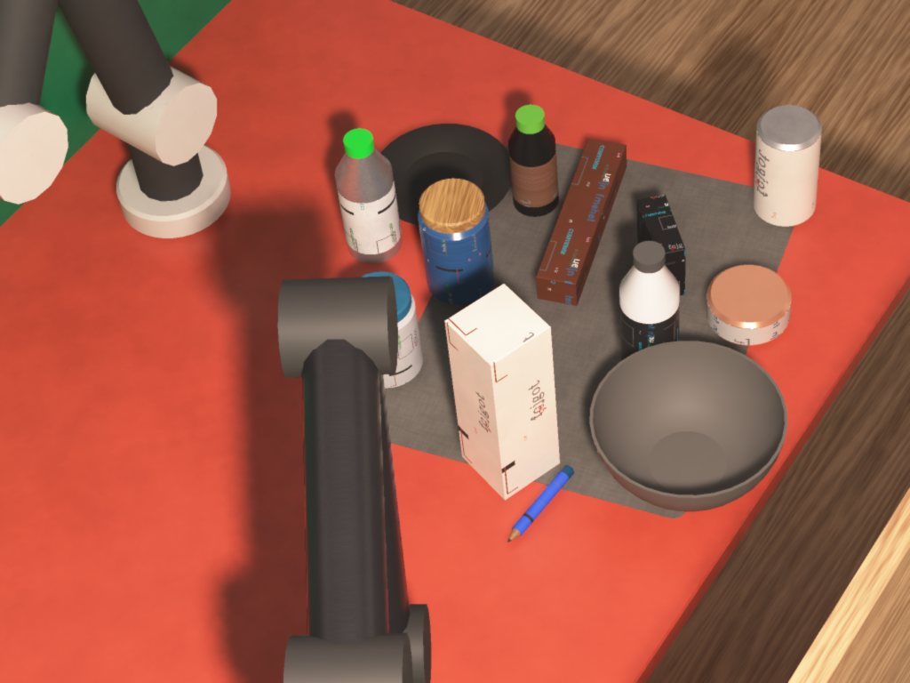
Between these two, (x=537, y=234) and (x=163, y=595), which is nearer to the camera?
(x=163, y=595)

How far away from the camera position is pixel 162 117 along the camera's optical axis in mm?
2120

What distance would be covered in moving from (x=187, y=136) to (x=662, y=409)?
1.887 ft

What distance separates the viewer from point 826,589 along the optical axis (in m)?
2.677

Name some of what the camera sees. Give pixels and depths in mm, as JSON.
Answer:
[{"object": "can", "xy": [786, 165], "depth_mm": 2118}, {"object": "bottle", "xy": [533, 164], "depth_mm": 2169}]

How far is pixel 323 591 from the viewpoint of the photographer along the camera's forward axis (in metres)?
1.421

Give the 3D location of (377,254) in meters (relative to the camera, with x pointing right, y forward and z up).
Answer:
(-0.082, 2.198, 0.092)

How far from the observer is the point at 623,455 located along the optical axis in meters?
2.001

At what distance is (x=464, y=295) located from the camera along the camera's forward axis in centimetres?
214.3

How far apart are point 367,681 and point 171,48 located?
1.225m

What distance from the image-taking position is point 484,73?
2.381 meters

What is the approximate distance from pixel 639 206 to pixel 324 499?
0.780 metres

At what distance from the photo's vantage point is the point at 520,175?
218.8 centimetres

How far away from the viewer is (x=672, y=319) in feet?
6.559

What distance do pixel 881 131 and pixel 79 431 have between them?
1.560 metres

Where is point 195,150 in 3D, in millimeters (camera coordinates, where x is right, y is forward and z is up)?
(-275, 2191, 201)

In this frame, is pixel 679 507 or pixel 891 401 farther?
pixel 891 401

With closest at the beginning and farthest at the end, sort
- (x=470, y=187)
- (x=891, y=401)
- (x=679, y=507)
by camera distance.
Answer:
1. (x=679, y=507)
2. (x=470, y=187)
3. (x=891, y=401)
